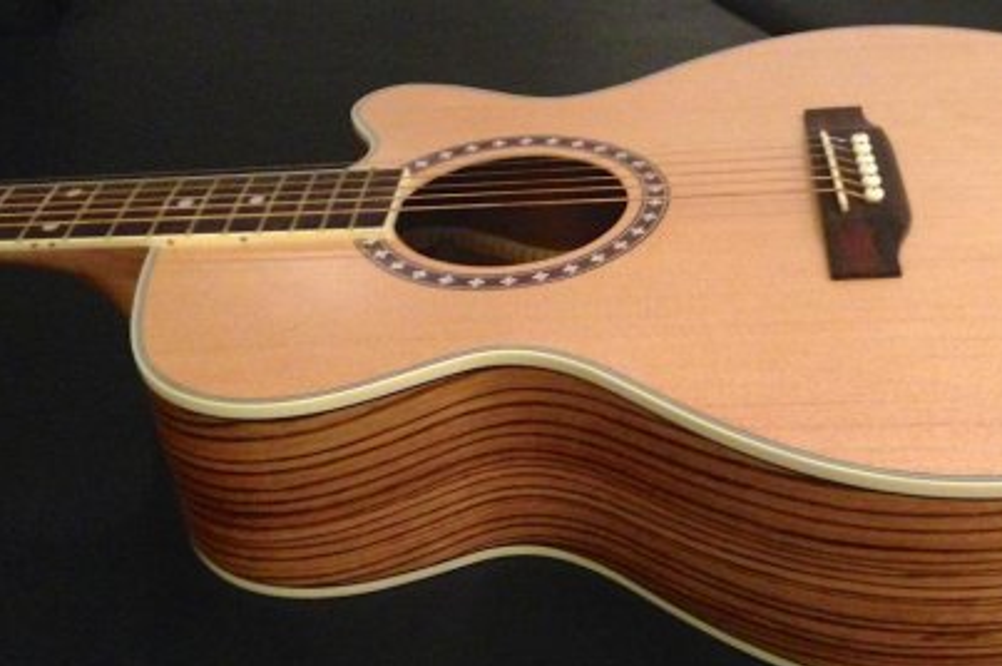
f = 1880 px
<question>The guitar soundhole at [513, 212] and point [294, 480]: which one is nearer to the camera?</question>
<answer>The nearer one is point [294, 480].</answer>
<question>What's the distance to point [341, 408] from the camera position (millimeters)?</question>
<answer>Roughly 663 mm from the viewpoint.</answer>
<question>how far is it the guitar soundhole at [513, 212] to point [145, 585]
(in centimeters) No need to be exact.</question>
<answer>~21 cm</answer>
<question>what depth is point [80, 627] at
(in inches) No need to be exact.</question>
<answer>28 in from the camera.</answer>
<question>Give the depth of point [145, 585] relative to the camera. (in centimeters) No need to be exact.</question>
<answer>Depth: 72 cm.</answer>
